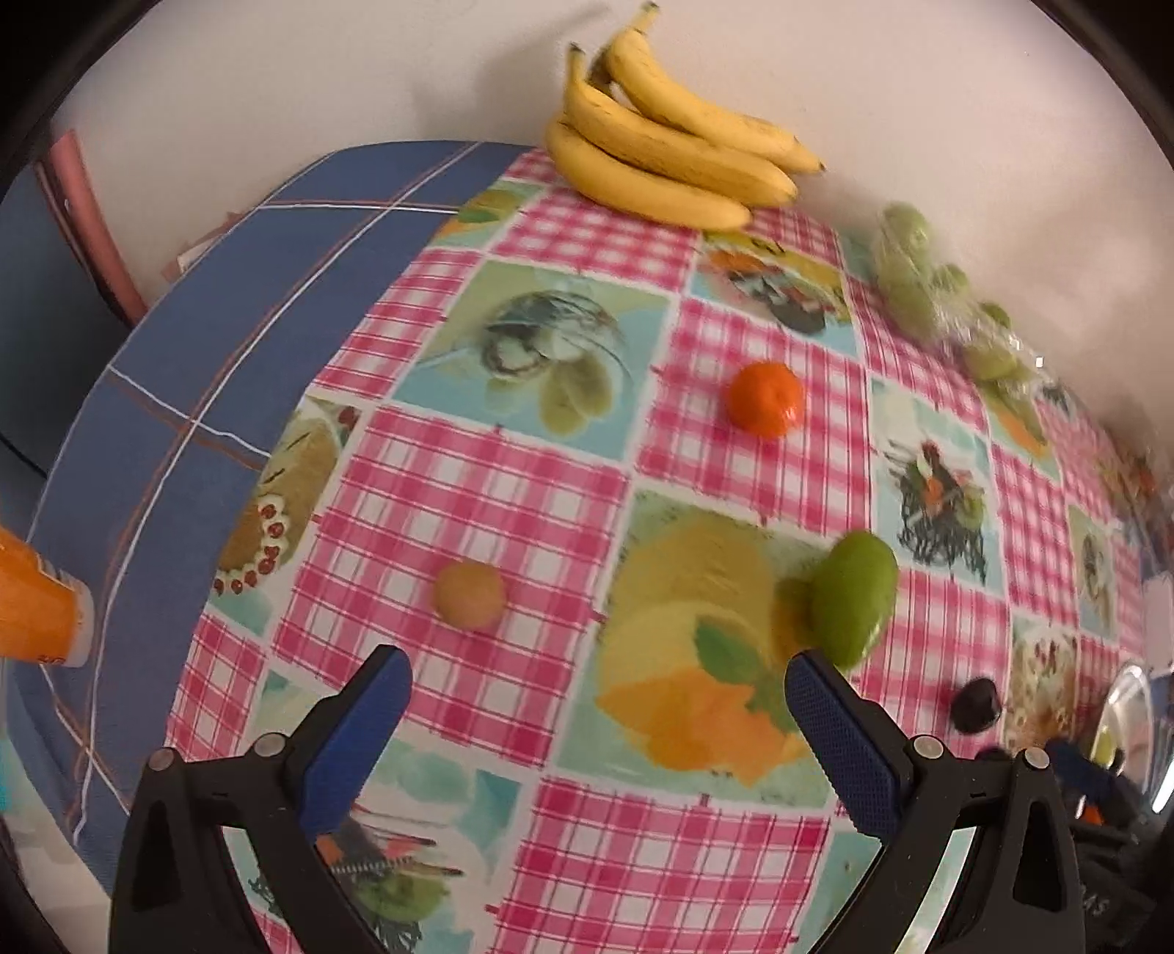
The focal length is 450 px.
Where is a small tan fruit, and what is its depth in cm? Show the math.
Pixel: (469, 593)
Endpoints: (430, 586), (508, 605)
Span in pixels = √((508 - 430)² + (605 - 586)²) = 80 px
Real span ≈ 2.8 cm
Distance = focal length × real span / span in pixels = 450 × 2.8 / 80 = 15.8 cm
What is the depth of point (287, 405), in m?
0.191
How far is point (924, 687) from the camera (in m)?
0.164
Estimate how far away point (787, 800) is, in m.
0.143
